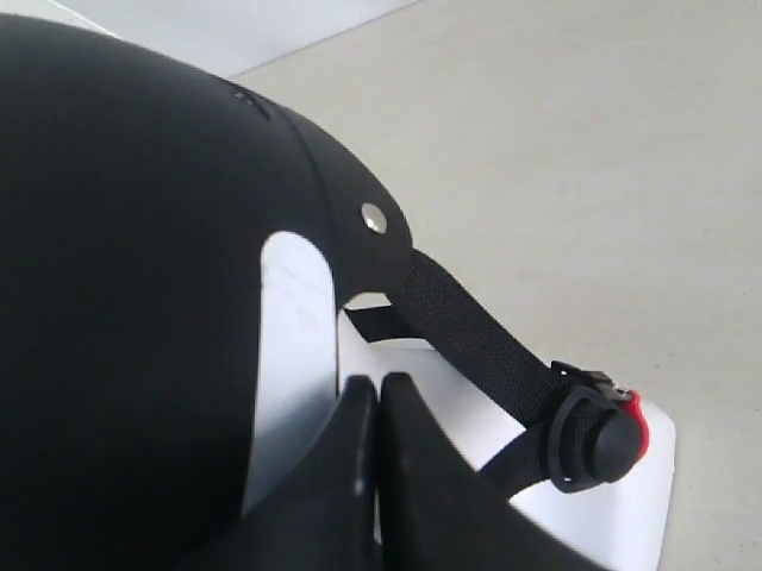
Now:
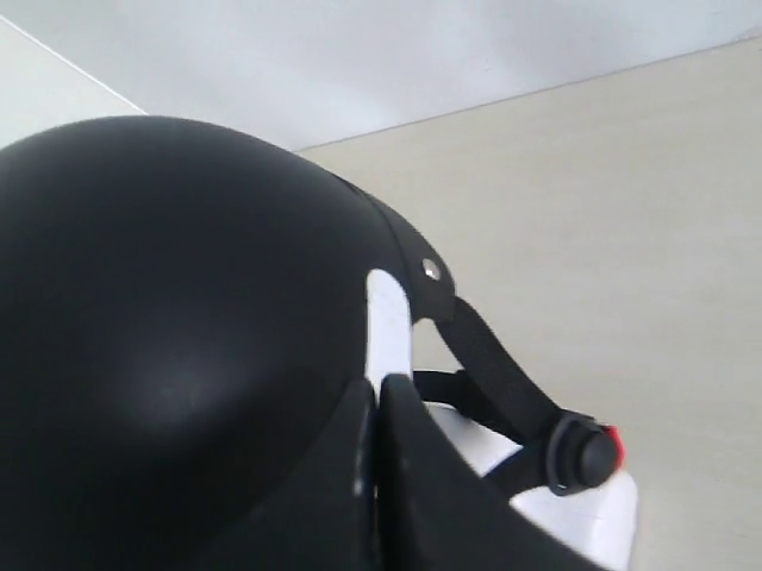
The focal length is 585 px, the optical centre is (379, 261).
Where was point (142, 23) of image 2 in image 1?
out of view
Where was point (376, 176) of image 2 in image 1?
[373, 79]
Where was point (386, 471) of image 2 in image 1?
on the gripper
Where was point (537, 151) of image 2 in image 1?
[553, 29]
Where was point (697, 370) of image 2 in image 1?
[749, 287]
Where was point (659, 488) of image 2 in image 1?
[702, 427]
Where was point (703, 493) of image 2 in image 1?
[755, 432]
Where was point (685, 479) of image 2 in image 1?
[734, 417]
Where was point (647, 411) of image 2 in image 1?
[687, 337]
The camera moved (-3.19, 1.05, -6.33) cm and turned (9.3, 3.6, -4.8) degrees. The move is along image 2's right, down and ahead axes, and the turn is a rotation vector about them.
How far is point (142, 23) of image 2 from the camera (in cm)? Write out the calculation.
In image 1: out of view, so can't triangulate
Estimated depth ≈ 71.6 cm
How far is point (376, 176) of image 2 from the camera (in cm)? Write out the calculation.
In image 1: (373, 79)
Lens distortion: small
With the camera's turn undone = (373, 79) rotated by (-9.3, -3.6, 4.8) degrees = (348, 177)
Parallax in x = 348 - 376 = -28 px
Pixels from centre = 348 - 379 = -31 px
Depth = (focal length · move right - pixels from centre · move ahead) / parallax = (585 · (-3.19) - (-31) · (-6.33)) / (-28) = (-1866.15 - 196.23) / (-28) = -2062.38 / (-28) = 73.7 cm
